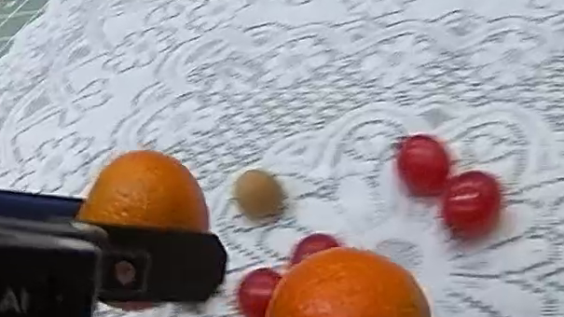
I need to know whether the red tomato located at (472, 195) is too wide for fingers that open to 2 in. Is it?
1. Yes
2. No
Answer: 2.
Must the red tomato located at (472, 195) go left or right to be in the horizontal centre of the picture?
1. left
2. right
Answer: 1.
